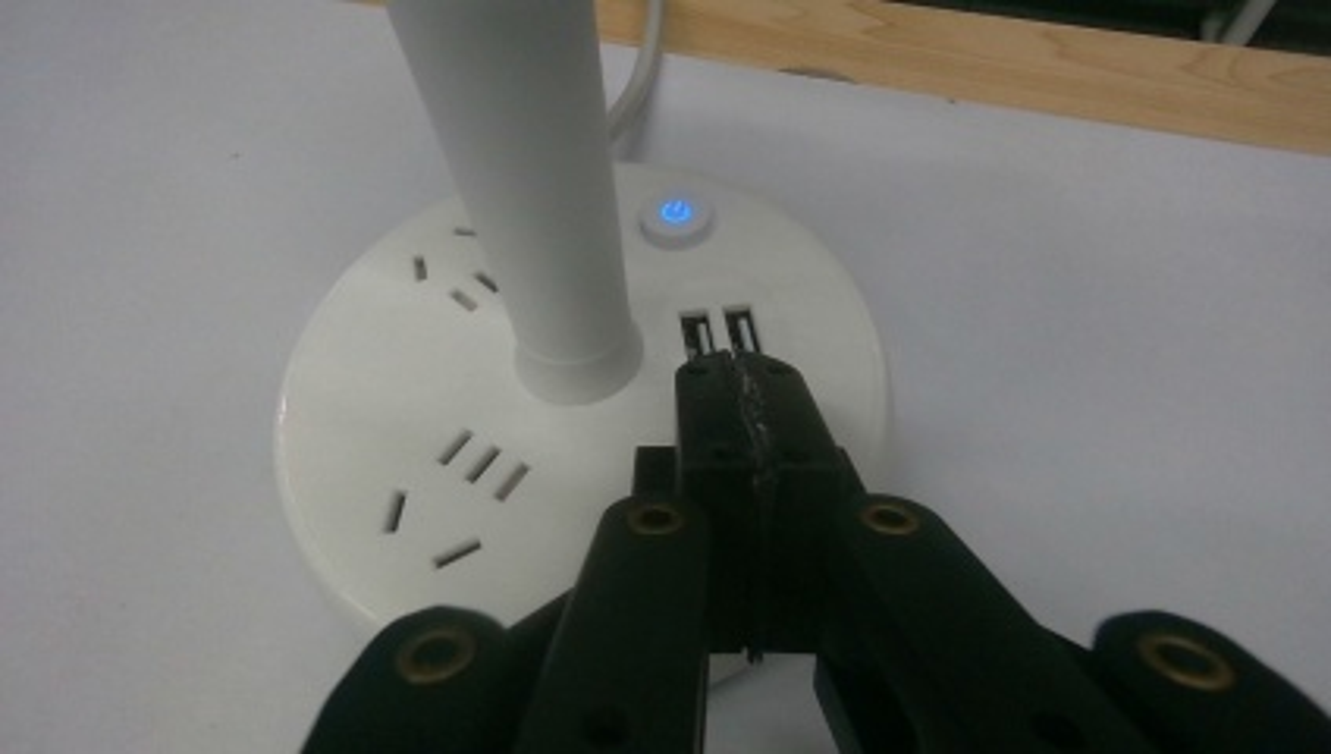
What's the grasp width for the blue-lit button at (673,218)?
roughly 0.015m
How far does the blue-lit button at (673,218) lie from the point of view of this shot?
roughly 0.148m
